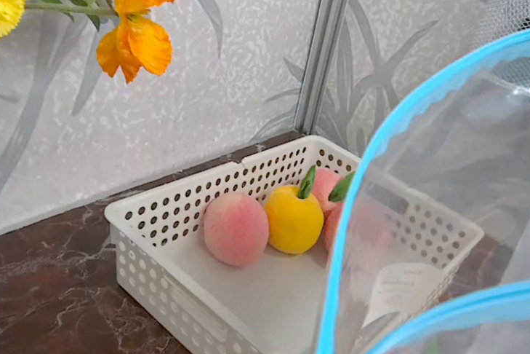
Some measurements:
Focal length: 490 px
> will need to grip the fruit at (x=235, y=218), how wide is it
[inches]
2.9 inches
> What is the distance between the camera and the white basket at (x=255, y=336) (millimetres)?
358 millimetres
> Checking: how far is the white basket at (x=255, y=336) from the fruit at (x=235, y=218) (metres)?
0.177 metres
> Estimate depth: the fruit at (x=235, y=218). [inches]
20.1 inches
